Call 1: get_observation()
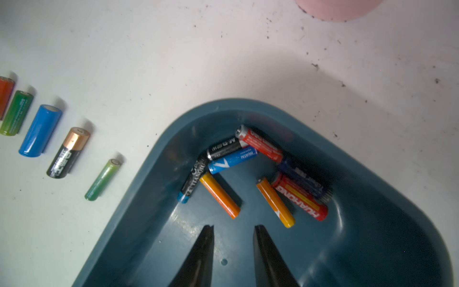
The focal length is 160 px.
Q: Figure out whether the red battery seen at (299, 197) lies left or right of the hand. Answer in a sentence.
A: The answer is right.
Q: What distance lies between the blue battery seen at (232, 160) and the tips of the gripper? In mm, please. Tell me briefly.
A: 54mm away.
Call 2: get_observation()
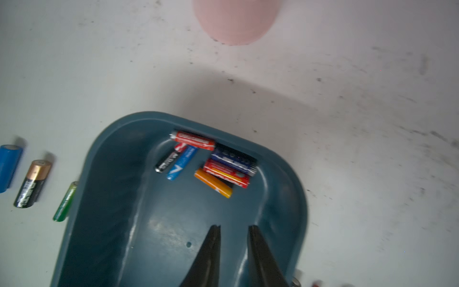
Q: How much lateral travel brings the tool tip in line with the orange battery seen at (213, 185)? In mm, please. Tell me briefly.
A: Just about 18mm to the left.
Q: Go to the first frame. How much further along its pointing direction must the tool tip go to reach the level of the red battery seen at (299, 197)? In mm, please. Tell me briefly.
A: Around 35mm forward.
